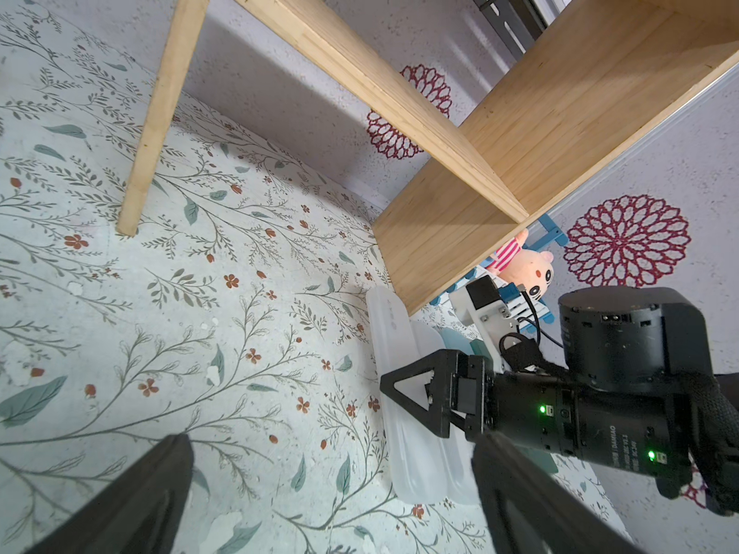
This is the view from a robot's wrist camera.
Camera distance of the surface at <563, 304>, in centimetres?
24.4
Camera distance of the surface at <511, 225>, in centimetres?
41.7
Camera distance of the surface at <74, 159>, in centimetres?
26.2
